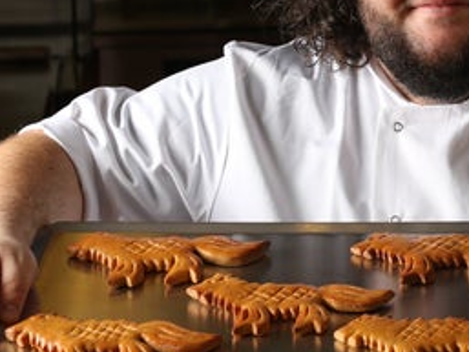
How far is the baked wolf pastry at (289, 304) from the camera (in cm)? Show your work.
Edge pixels: (185, 290), (385, 307)
True span ~ 20.1 cm
Span in pixels = sqrt((385 - 185)**2 + (307 - 290)**2) = 201 px
Focal length ~ 1660 px
Distance from the camera = focal length * true span / span in pixels = 1660 * 20.1 / 201 = 166.0 cm
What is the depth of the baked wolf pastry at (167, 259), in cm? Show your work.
Edge pixels: (67, 250), (264, 257)
True span ~ 21.3 cm
Span in pixels = sqrt((264 - 67)**2 + (257 - 250)**2) = 197 px
Distance from the camera = focal length * true span / span in pixels = 1660 * 21.3 / 197 = 179.5 cm
